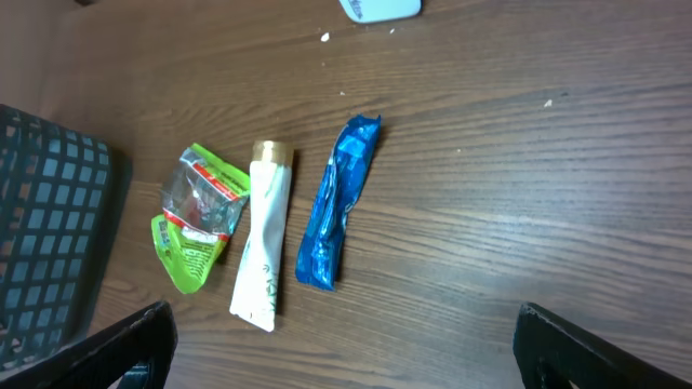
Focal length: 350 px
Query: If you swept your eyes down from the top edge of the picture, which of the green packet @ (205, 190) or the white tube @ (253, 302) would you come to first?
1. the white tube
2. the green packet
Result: 2
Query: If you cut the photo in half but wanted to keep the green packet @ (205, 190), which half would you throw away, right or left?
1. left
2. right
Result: 2
